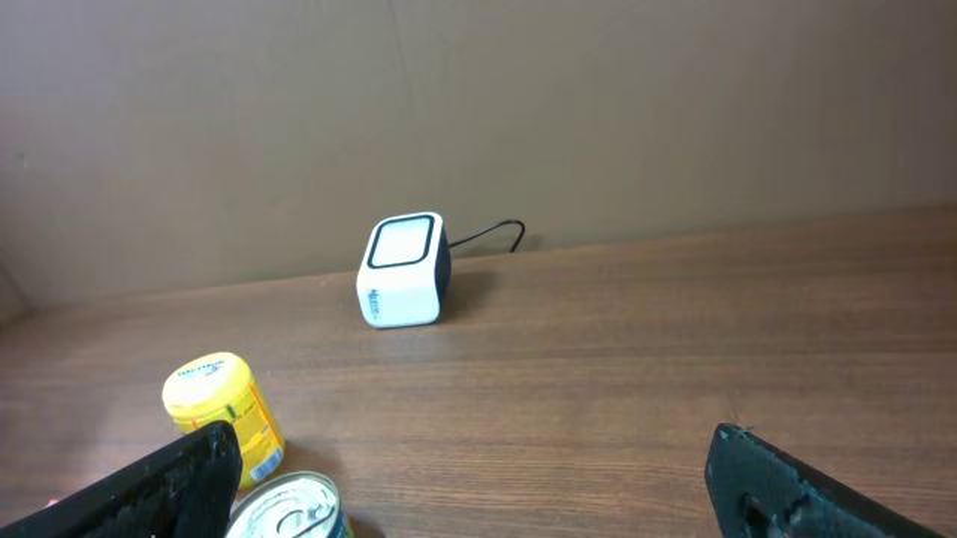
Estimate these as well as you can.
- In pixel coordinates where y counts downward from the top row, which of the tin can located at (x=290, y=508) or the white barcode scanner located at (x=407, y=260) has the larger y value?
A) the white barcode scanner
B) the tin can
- B
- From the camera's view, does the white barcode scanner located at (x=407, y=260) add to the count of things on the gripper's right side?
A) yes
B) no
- B
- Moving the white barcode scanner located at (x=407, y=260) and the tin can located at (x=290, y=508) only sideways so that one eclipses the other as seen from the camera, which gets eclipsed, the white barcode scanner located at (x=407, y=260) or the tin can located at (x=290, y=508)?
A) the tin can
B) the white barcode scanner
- B
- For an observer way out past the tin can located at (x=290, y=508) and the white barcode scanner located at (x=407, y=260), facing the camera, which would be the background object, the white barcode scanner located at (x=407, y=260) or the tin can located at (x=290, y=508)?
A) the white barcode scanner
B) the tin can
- B
